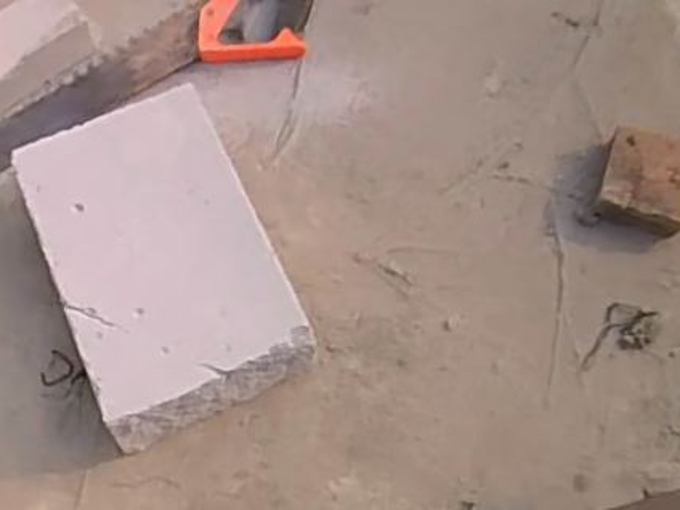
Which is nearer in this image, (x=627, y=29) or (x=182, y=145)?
(x=182, y=145)

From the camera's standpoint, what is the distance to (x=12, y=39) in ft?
3.209

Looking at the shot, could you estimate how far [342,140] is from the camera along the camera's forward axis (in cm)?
99.0

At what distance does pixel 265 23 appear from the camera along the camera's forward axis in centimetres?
104.3

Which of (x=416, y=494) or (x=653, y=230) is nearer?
(x=416, y=494)

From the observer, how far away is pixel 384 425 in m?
0.857

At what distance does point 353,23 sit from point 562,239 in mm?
349

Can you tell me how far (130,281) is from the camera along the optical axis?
0.838m

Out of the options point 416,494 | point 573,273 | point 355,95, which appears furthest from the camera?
point 355,95

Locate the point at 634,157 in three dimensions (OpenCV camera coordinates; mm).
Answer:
(297, -98, 927)

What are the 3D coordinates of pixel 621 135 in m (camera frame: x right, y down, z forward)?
(0.293, -0.124, 0.955)

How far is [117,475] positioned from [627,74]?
690mm

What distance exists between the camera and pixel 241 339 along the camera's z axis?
807mm

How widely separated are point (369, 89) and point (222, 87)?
0.167 metres

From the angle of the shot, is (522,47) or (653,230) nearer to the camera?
(653,230)

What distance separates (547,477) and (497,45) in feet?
1.586

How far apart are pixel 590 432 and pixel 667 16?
497mm

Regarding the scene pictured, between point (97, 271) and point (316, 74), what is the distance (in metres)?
0.348

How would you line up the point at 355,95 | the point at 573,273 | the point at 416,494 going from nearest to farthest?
the point at 416,494, the point at 573,273, the point at 355,95

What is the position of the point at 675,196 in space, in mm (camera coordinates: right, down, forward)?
(332, -58, 911)

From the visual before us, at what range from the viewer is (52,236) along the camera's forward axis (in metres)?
0.866

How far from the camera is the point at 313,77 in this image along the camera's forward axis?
1021 millimetres

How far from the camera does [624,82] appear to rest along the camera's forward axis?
1.013 metres
